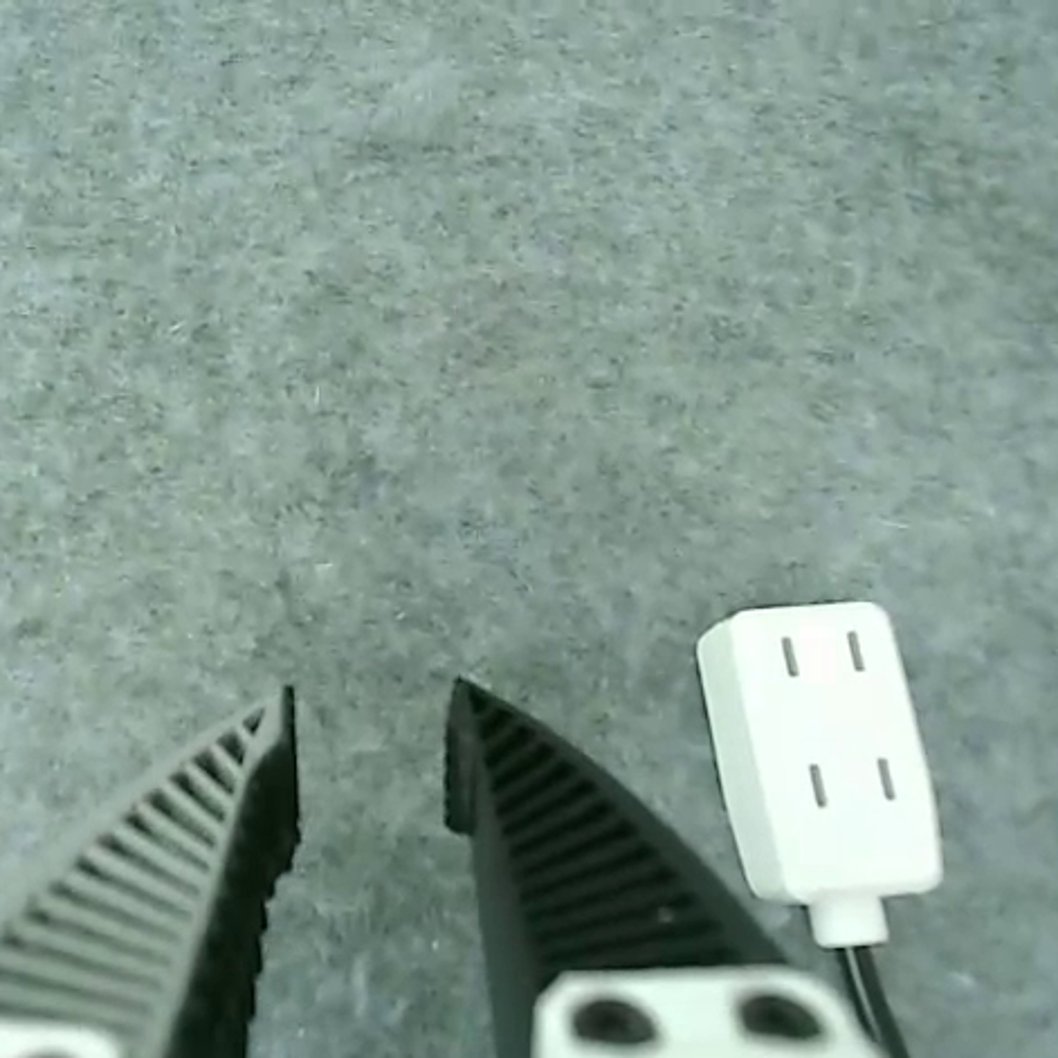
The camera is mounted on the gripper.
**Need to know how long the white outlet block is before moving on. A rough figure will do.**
56 mm.

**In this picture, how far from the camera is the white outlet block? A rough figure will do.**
170 mm.

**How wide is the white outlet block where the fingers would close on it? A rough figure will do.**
33 mm.

